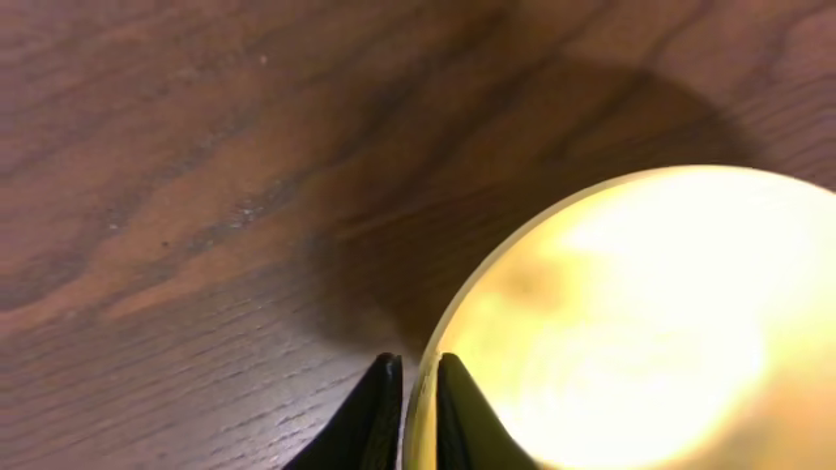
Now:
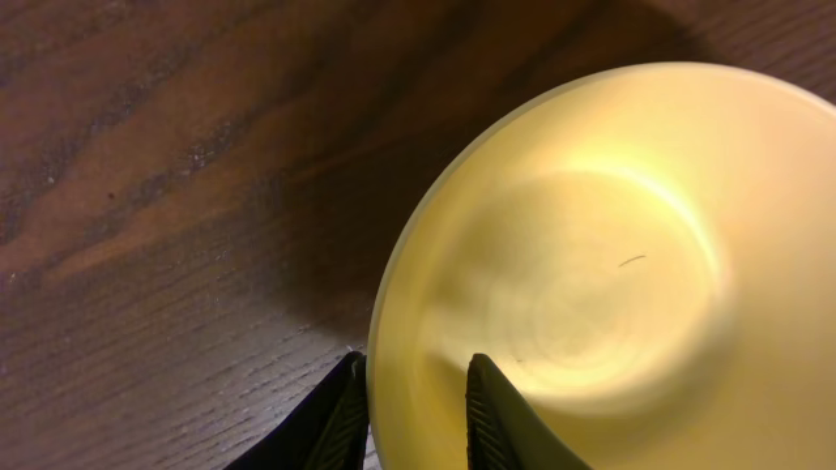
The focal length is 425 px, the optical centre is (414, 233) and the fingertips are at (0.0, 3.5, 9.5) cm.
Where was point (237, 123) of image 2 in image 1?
[287, 181]
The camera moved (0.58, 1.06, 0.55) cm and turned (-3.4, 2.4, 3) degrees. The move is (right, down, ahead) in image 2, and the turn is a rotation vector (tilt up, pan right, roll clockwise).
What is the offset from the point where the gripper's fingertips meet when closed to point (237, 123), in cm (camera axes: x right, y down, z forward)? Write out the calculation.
Same point in image 1: (287, 181)
Lens distortion: small
Corrected for the turn = (287, 181) rotated by (3.4, -2.4, -3) degrees = (263, 162)
Disparity in y = 162 - 123 = 39 px
Pixels from centre = 162 - 233 = -71 px
Depth = (focal length * move down - pixels from centre * move ahead) / disparity = (425 * 1.06 - (-71) * 0.55) / 39 = (450.5 - (-39.05)) / 39 = 489.55 / 39 = 12.6 cm
Right of the camera = (x - centre x) * depth / focal length = (237 - 414) * 12.6 / 425 = -5.2 cm
Down from the camera = (y - centre y) * depth / focal length = (123 - 233) * 12.6 / 425 = -3.3 cm
Offset = (right, down, depth) - fingertips = (-5.2, -3.3, 12.6) - (0.0, 3.5, 9.5) = (-5.2, -6.8, 3.1) cm
Is that point where the fingertips would close? no
